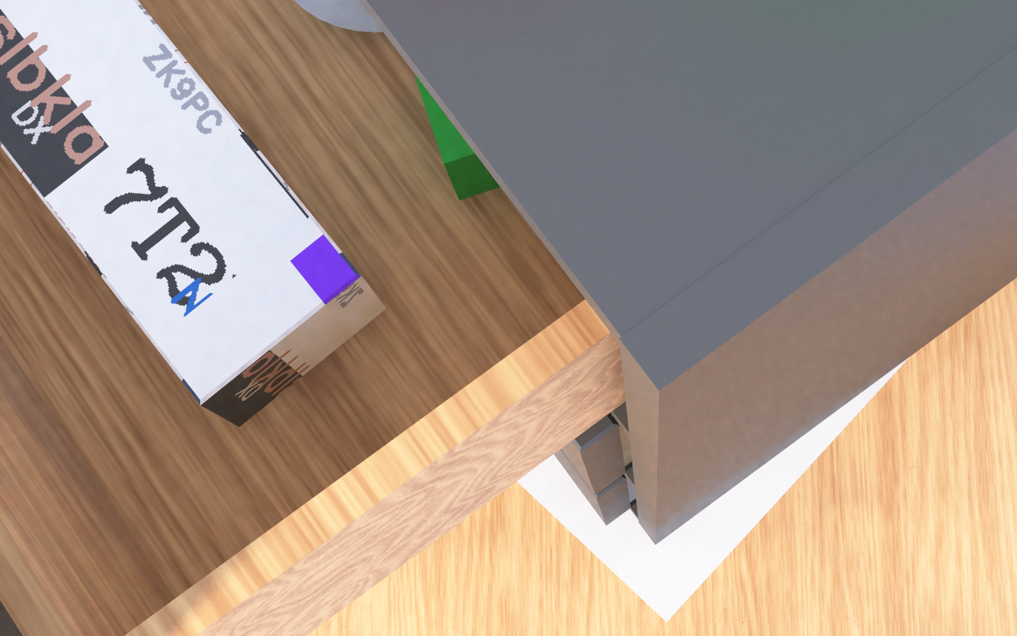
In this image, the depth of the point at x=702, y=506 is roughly 66.8 centimetres.
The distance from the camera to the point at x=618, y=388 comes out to 39.4 centimetres.
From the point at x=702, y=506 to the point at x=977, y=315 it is 13.9 centimetres.
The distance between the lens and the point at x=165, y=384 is 42.8 centimetres.
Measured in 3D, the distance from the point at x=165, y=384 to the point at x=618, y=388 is 11.5 centimetres.
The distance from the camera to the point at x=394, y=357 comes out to 42.4 centimetres.
